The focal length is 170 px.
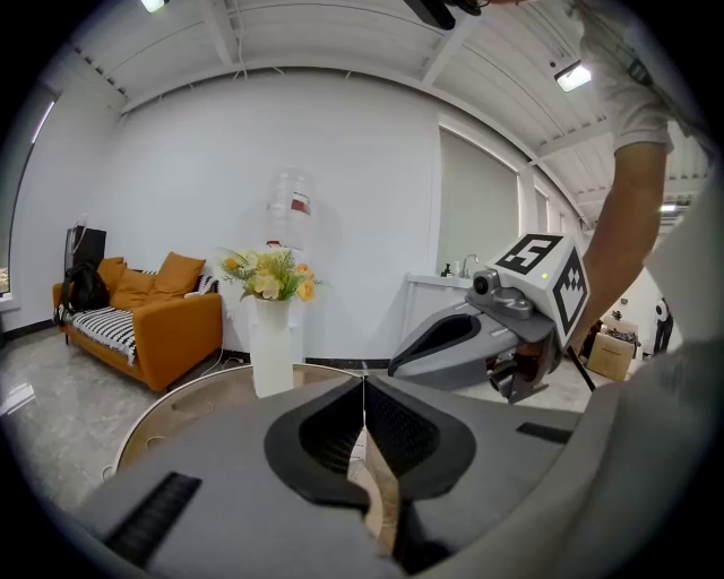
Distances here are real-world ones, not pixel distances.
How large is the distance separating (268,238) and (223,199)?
0.664 metres

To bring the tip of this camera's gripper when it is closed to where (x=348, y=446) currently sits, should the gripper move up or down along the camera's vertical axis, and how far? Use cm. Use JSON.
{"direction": "down", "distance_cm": 3.8}

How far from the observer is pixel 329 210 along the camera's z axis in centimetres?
117.6

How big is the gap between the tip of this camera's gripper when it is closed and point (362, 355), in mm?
1313

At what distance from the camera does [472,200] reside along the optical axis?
60.05 inches

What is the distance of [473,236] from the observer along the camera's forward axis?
5.110 feet

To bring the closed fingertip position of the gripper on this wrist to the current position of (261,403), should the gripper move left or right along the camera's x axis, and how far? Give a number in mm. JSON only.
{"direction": "left", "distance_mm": 55}

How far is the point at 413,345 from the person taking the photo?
157 millimetres

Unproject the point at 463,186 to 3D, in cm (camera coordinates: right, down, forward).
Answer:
(105.0, -109.2, 148.6)

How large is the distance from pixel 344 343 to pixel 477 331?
1.249 m

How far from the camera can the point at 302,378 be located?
460 millimetres

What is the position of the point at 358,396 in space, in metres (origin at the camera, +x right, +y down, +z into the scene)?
(-0.003, 0.066, 0.096)

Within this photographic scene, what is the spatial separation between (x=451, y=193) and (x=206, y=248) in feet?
7.262

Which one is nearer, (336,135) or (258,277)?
(258,277)

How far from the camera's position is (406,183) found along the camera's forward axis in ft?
4.141

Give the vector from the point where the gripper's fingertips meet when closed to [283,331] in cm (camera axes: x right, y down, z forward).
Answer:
(-18.0, 3.8, 23.5)

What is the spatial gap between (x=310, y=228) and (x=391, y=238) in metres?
0.609

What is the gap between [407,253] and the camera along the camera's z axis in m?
1.319

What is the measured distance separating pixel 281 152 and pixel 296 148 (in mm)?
127

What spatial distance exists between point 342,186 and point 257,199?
25.30 inches

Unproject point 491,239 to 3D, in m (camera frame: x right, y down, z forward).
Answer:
(1.444, -0.571, 1.624)

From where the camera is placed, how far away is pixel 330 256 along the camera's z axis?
1.210 metres

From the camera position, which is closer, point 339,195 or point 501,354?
point 501,354

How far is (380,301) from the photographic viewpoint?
131.4 cm

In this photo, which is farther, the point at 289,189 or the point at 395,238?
the point at 395,238

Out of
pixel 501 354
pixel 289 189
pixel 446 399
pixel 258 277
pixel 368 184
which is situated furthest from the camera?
pixel 368 184

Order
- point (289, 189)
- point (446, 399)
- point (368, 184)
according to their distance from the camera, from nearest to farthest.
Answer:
point (446, 399), point (289, 189), point (368, 184)
